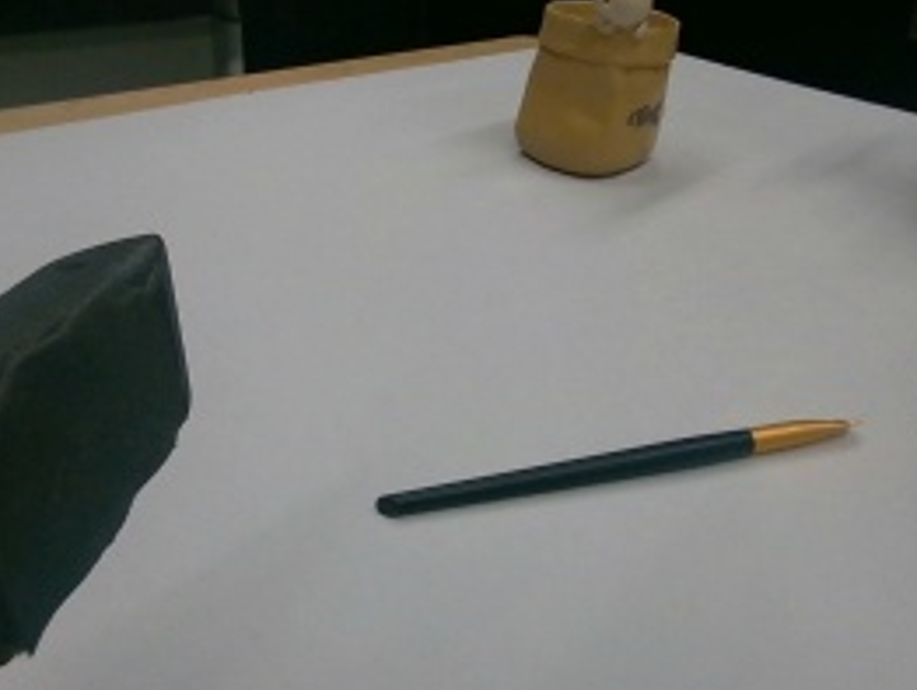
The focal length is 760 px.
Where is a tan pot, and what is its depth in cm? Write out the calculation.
Location: (600, 75)
Edge pixels: (574, 174), (609, 35)
Size in the image = √((609 - 574)² + (174 - 35)²) = 143 px
Actual size ≈ 7.2 cm
Depth = focal length × actual size / size in the image = 760 × 7.2 / 143 = 38.3 cm
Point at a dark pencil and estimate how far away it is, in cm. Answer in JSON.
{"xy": [687, 453], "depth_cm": 21.7}
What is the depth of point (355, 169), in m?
0.389
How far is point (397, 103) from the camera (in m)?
0.492
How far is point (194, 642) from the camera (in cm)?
15.8
